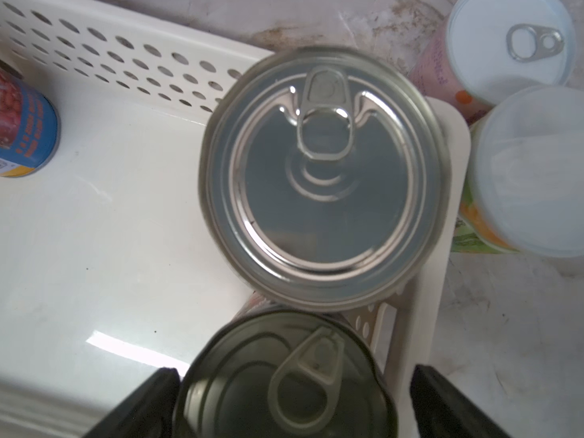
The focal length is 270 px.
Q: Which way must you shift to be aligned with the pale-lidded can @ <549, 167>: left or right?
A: right
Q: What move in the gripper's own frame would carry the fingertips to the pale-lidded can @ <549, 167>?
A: 113 mm right, 56 mm up, 59 mm forward
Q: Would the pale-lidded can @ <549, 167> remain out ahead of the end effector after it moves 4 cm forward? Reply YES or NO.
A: YES
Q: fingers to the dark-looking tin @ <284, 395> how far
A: about 9 mm
